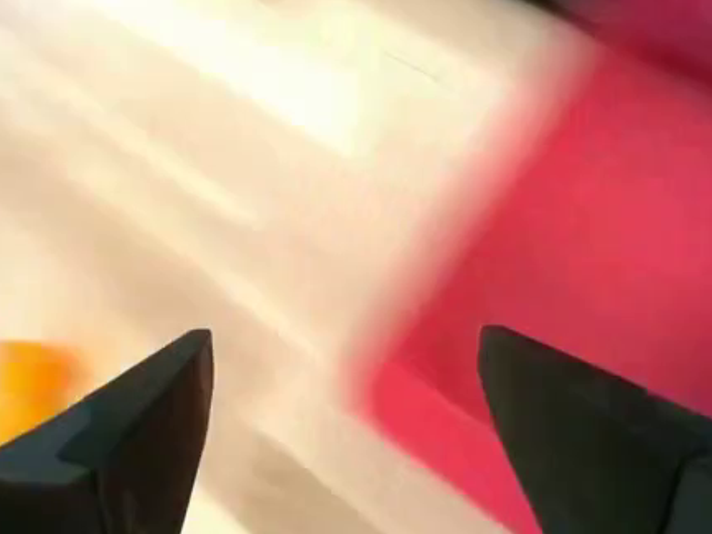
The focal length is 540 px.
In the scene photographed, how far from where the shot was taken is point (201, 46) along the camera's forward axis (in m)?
0.29

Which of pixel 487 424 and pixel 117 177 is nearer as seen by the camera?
pixel 487 424

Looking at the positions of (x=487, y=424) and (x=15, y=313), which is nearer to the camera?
(x=487, y=424)

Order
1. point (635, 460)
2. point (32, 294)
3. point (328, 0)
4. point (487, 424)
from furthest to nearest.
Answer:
point (32, 294)
point (328, 0)
point (487, 424)
point (635, 460)

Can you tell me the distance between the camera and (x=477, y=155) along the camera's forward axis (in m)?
0.25

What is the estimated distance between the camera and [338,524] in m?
0.25

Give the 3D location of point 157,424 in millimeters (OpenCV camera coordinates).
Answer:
(-27, 22, 72)

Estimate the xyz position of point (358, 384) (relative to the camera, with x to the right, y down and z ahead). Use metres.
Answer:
(0.001, 0.056, 0.255)

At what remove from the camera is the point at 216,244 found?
278mm

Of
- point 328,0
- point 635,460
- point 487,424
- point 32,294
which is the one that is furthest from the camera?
point 32,294

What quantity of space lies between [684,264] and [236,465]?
223 millimetres

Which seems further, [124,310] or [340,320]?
[124,310]

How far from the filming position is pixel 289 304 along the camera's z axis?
265 mm

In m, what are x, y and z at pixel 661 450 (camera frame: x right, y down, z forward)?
(0.036, 0.022, 0.066)

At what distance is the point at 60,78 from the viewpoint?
31.4 cm

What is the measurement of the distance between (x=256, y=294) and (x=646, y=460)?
8.69 inches

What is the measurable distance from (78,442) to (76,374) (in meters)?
0.28

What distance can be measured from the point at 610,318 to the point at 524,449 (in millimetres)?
159

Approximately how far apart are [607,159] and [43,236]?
1.011 feet

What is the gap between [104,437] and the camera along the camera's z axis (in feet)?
0.20

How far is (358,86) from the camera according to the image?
263 mm

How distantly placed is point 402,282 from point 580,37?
0.13 meters

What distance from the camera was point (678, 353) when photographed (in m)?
0.23
